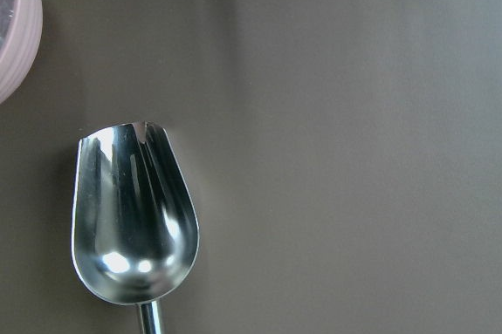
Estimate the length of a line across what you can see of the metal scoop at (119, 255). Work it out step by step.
Real span ≈ 9.2 cm
Endpoints: (72, 254), (194, 258)
Span in the image = √((194 − 72)² + (258 − 254)²) = 122 px
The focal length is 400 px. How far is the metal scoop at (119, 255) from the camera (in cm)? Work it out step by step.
Depth = focal length × real span ÷ span in the image = 400 × 9.2 ÷ 122 = 30.2 cm
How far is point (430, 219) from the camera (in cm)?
36.9
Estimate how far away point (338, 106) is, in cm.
36.0
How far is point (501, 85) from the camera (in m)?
0.371
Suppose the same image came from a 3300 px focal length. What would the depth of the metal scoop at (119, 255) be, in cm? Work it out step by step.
Depth = focal length × real span ÷ span in the image = 3300 × 9.2 ÷ 122 = 248.9 cm
